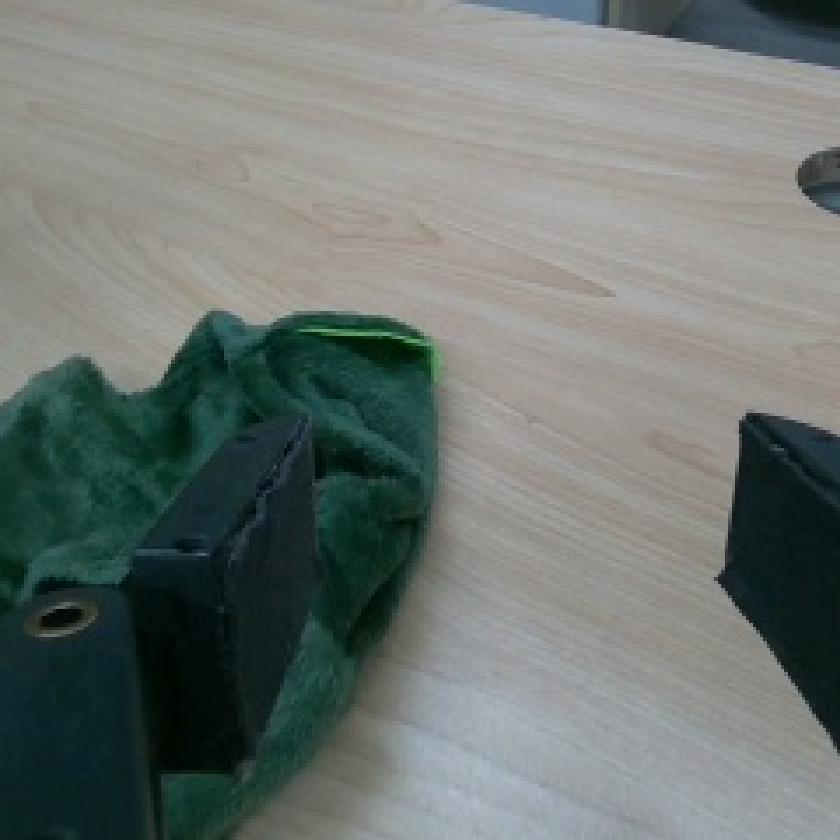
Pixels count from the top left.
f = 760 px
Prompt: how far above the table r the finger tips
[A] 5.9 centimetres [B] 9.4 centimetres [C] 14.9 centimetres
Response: B

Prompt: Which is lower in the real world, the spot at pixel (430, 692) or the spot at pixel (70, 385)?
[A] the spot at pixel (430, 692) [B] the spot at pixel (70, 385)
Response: A

